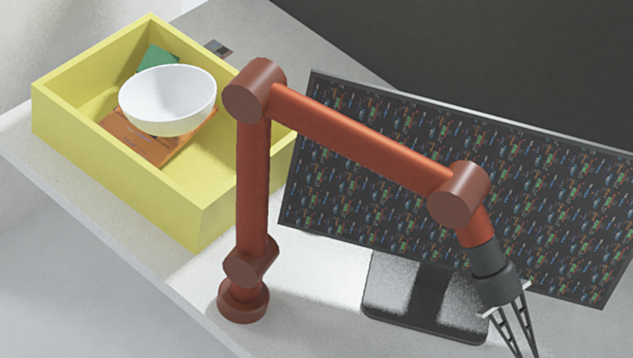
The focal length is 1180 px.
Am I right that the spot at [210, 347] is closer to the camera than the monitor at [528, 206], or not?
Nope
ok so the spot at [62, 338] and the bowl at [168, 99], which one is further away from the camera in this shot
The spot at [62, 338]
In three-dimensional space, how far apart are the monitor at [528, 206] and the bowl at [168, 99] in m?
0.70 m
Please verify whether the lens is less than 4 m from the spot at [616, 139].
Yep
